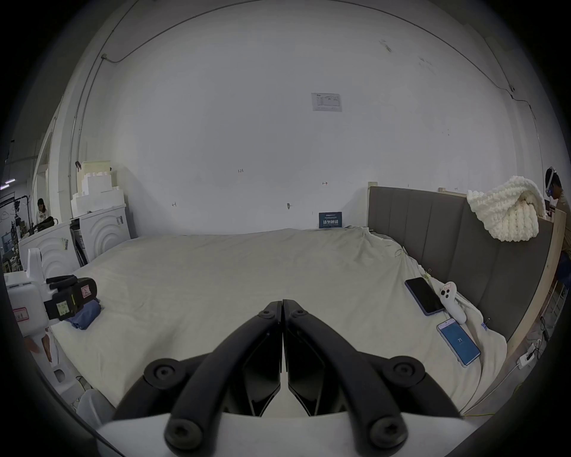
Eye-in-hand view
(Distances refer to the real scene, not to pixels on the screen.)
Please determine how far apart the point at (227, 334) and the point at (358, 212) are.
Roughly 118.4 centimetres.
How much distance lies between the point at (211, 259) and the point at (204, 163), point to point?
Roughly 81.7 centimetres.
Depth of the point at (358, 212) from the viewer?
Roughly 122.2 centimetres.
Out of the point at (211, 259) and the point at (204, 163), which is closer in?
The point at (211, 259).
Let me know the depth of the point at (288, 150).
Roughly 112.9 centimetres.
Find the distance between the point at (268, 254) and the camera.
Roughly 81.1 centimetres.
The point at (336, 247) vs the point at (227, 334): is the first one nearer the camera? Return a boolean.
False
